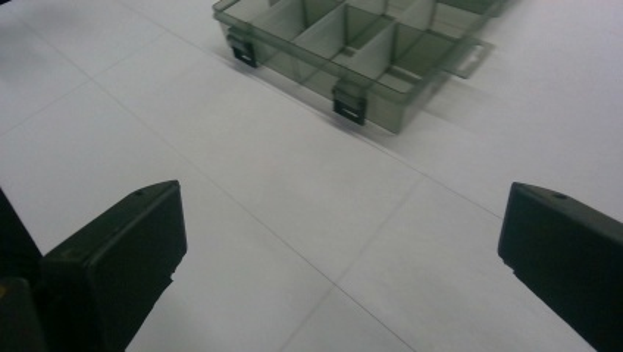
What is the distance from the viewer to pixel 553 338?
6.13 inches

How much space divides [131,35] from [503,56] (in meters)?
0.369

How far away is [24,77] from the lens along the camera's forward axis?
0.322 meters

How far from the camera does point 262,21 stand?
0.265m

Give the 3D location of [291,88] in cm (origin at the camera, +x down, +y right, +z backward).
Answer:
(-7.4, -1.6, -27.1)

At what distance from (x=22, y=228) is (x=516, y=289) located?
0.319 m

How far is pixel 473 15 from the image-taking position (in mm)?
265

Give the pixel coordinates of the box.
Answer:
[353,50]

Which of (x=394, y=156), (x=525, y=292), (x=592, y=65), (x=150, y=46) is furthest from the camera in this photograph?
(x=150, y=46)

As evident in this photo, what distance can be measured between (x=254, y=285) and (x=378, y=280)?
0.232ft

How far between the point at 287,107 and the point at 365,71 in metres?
0.067

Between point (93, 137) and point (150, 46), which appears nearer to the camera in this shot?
point (93, 137)

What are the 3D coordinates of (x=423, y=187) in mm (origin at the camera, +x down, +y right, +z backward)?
(7, 73, -208)

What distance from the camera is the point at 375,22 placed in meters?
0.252

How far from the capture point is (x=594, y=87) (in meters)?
0.238

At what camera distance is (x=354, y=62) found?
0.222 metres

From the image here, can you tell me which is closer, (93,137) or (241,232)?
(241,232)

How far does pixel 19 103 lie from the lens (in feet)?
0.987
